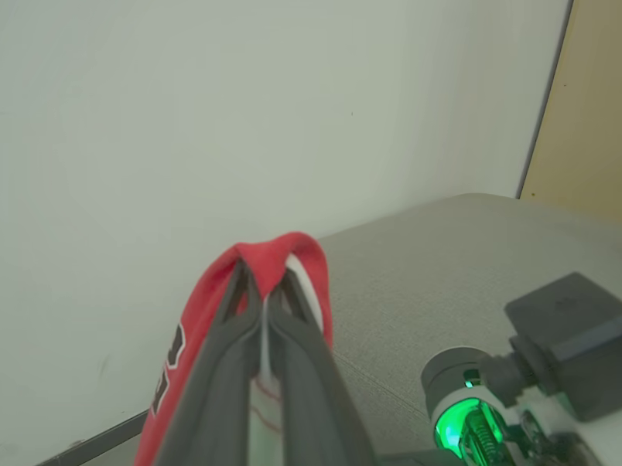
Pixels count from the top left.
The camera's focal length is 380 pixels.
**Question:** Estimate the camera's range to the point at (537, 239).
**Answer:** 85.1 centimetres.

**Question:** Camera distance of the point at (510, 262)?
**Answer:** 71.3 centimetres.

**Question:** Which has the larger depth value, the point at (410, 401) or the point at (232, 138)?
**Answer:** The point at (232, 138).

**Question:** Please report the distance between the lens and the point at (610, 9).
**Answer:** 133.0 centimetres.

**Question:** camera to the point at (536, 78) distance pls
**Answer:** 145.0 centimetres.

**Question:** how about the point at (542, 222), is it farther than 180 centimetres from the camera
**Answer:** No.

**Question:** Not the pixel distance, the real one: how far is the point at (610, 9) from the point at (536, 78)?
**Answer:** 31.2 centimetres.

